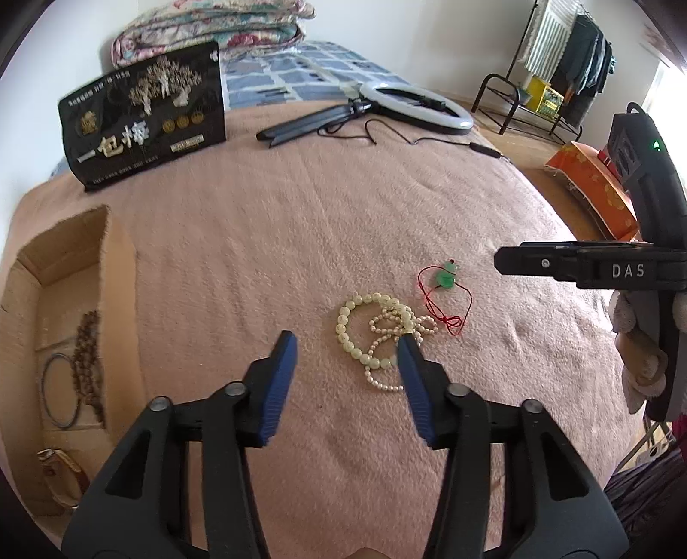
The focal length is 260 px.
> Which is the closer of the two, the black printed bag at x=146, y=116 or the spot at pixel x=279, y=460?
spot at pixel x=279, y=460
> Give me the direct distance from the spot at pixel x=508, y=314 to the black printed bag at x=146, y=116. Measure in inches. Digits only.
18.3
> The pink blanket at x=301, y=223 vs the spot at pixel x=209, y=302: is the first one nearer the camera? Yes or no?
no
> Of the two, the spot at pixel x=381, y=207 and the spot at pixel x=508, y=314, which one is farther back?
spot at pixel x=381, y=207
> Report the point-to-point distance between the pink blanket at x=301, y=223 and the spot at pixel x=514, y=300. Measure in inches. Digits only.
8.9
> In terms of depth, which comes first from the camera: the spot at pixel x=257, y=351 or the spot at pixel x=514, y=300?
spot at pixel x=257, y=351
> What is the direct line distance between the spot at pixel x=503, y=311 and the spot at pixel x=381, y=207? Measure in inches. Digits only.
6.4
> I need the actual distance from the spot at pixel x=257, y=351 to the spot at pixel x=279, y=460, not the on-screen one. Measure in inches. Digits only.
3.0
